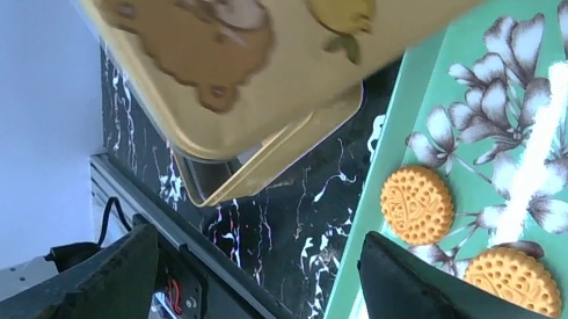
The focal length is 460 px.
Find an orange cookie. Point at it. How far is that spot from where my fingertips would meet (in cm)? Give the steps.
Where the fingertips would meet: pixel (254, 237), depth ≈ 14.9 cm
Orange cookie: pixel (415, 198), depth ≈ 27.1 cm
Ahead = object depth - fingertip depth = 27.1 - 14.9 = 12.2 cm
Right of the fingertips ≈ 9.5 cm
Down from the fingertips ≈ -0.7 cm
Distance = √(ahead² + right² + down²) = √(12.2² + 9.5² + (-0.7)²) = 15.5 cm
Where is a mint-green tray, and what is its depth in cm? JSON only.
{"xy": [472, 91], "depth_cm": 24.3}
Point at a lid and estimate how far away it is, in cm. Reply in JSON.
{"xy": [250, 7], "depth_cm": 17.4}
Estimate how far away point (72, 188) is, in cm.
82.1
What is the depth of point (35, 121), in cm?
73.7
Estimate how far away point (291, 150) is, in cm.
33.4
